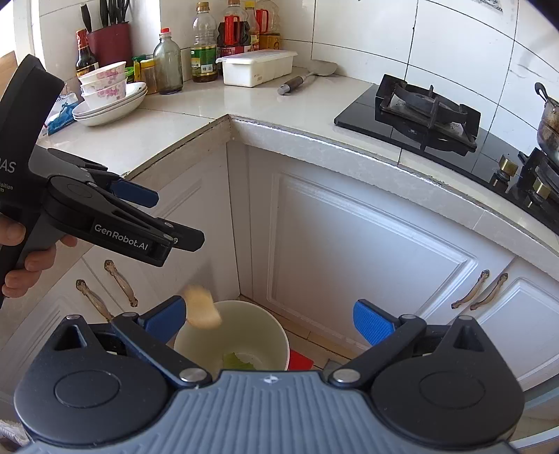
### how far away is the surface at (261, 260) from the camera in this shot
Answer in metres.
0.784 m

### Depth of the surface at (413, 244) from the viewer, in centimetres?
44.8 cm

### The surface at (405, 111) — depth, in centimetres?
45.6 cm

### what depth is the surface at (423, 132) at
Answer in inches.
16.0 in

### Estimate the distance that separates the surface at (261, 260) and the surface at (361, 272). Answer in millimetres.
317 mm

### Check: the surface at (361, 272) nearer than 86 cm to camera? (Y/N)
Y

